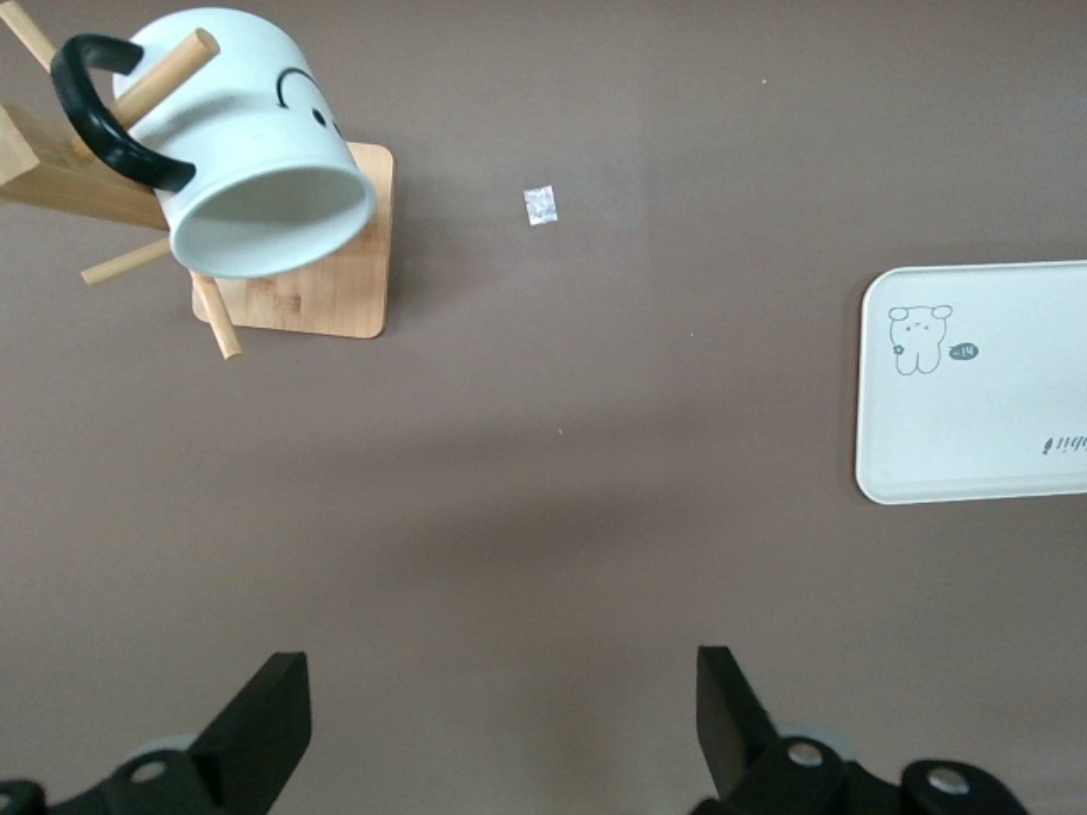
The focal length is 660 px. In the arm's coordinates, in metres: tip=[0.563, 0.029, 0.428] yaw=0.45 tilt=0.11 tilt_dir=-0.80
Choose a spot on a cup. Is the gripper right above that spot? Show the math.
Cup: pixel (225, 170)
Spot straight below the gripper: (520, 392)
Offset right in the image ≈ -0.109 m
Offset up in the image ≈ 0.139 m
Image right, in the arm's axes = (cos(yaw), sin(yaw)) = (cos(0.45), sin(0.45)) = (0.900, 0.435)
Image up, in the arm's axes = (-sin(yaw), cos(yaw)) = (-0.435, 0.900)
Move = offset right · image right + offset up · image up = -0.109 · (0.900, 0.435) + 0.139 · (-0.435, 0.900) = (-0.159, 0.078) m
Target = tip + move = (0.563, 0.029) + (-0.159, 0.078) = (0.404, 0.107) m
Length of the move = √((-0.159)² + 0.078²) = 0.177 m
Lined up (within 0.02 m)? 0.177 ≥ 0.02, so no
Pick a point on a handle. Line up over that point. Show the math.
Handle: pixel (85, 51)
Spot straight below the gripper: (520, 392)
Offset right in the image ≈ -0.144 m
Offset up in the image ≈ 0.176 m
Image right, in the arm's axes = (cos(yaw), sin(yaw)) = (cos(0.45), sin(0.45)) = (0.900, 0.435)
Image up, in the arm's axes = (-sin(yaw), cos(yaw)) = (-0.435, 0.900)
Move = offset right · image right + offset up · image up = -0.144 · (0.900, 0.435) + 0.176 · (-0.435, 0.900) = (-0.206, 0.096) m
Target = tip + move = (0.563, 0.029) + (-0.206, 0.096) = (0.357, 0.125) m
Length of the move = √((-0.206)² + 0.096²) = 0.227 m
Already lined up (within 0.02 m)? 0.227 ≥ 0.02, so no
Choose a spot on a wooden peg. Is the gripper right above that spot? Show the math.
Wooden peg: pixel (206, 284)
Spot straight below the gripper: (520, 392)
Offset right in the image ≈ -0.156 m
Offset up in the image ≈ 0.098 m
Image right, in the arm's axes = (cos(yaw), sin(yaw)) = (cos(0.45), sin(0.45)) = (0.900, 0.435)
Image up, in the arm's axes = (-sin(yaw), cos(yaw)) = (-0.435, 0.900)
Move = offset right · image right + offset up · image up = -0.156 · (0.900, 0.435) + 0.098 · (-0.435, 0.900) = (-0.183, 0.020) m
Target = tip + move = (0.563, 0.029) + (-0.183, 0.020) = (0.380, 0.049) m
Length of the move = √((-0.183)² + 0.020²) = 0.184 m
Lined up (within 0.02 m)? 0.184 ≥ 0.02, so no
